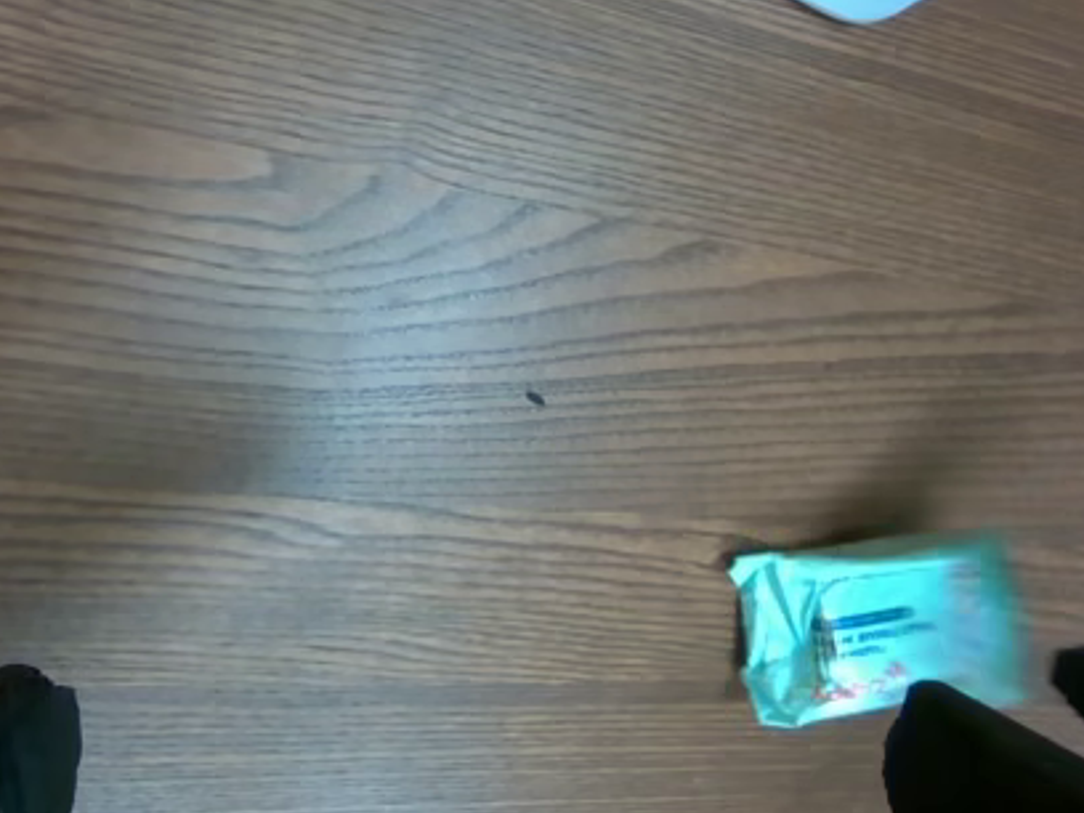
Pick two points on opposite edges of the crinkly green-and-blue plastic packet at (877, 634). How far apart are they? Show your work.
Physical span ≈ 7.0 cm
Edges: (869, 544), (885, 705)
Span in pixels = √((885 - 869)² + (705 - 544)²) = 162 px
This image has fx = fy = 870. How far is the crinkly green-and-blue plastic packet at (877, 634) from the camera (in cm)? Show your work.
Distance = focal length × physical span / span in pixels = 870 × 7.0 / 162 = 37.6 cm
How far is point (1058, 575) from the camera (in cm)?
45.1
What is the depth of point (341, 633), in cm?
32.9
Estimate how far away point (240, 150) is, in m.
0.30
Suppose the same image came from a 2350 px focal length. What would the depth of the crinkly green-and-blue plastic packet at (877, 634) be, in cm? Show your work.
Distance = focal length × physical span / span in pixels = 2350 × 7.0 / 162 = 101.5 cm
